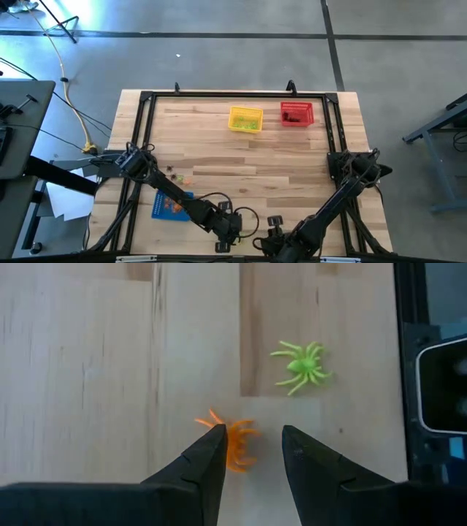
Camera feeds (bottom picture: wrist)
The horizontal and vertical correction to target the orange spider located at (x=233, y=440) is 11 millimeters left and 5 millimeters down.
